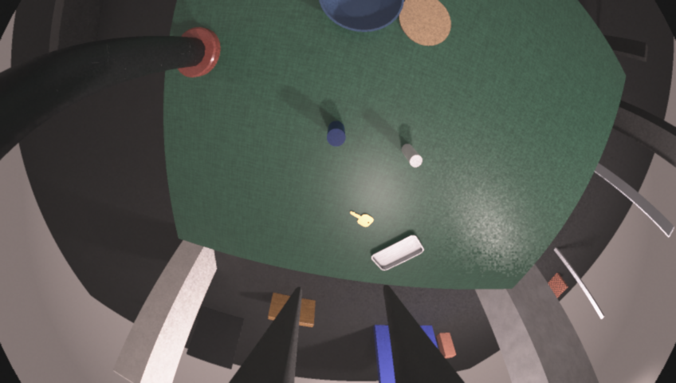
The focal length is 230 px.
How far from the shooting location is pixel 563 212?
1.595 ft

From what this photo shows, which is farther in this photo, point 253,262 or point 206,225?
point 253,262

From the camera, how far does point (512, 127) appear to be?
366 millimetres

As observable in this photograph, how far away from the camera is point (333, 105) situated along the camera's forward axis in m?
0.361

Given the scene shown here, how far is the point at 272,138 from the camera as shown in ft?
1.273

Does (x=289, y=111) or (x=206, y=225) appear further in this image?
(x=206, y=225)

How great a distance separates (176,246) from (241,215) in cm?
149.5

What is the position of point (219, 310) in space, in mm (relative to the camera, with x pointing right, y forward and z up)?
(-1215, 1929, -1224)

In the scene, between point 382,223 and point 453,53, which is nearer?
point 453,53

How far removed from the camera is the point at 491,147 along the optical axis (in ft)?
1.284

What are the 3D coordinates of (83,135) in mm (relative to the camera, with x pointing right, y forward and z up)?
(-1973, 946, 435)

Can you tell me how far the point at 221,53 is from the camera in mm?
305

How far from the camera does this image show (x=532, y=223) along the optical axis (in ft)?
1.644

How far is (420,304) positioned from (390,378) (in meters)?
0.739

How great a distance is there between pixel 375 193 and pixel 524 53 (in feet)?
1.413

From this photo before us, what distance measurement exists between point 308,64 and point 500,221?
56.8 cm

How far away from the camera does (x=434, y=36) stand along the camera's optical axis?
0.955ft
